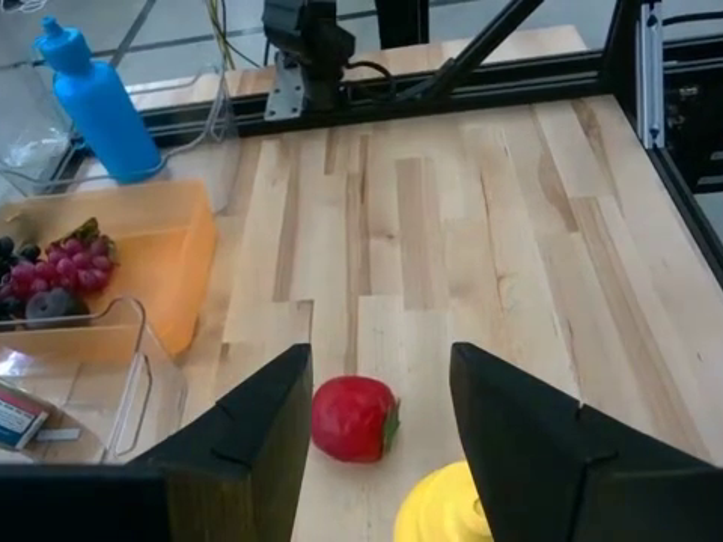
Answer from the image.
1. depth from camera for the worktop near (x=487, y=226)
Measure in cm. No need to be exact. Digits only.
51
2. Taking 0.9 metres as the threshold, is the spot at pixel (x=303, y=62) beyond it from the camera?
no
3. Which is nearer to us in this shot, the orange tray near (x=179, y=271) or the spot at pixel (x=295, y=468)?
spot at pixel (x=295, y=468)
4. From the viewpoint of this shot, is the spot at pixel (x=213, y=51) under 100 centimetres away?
no
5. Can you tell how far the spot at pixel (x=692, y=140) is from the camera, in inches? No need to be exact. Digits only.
26
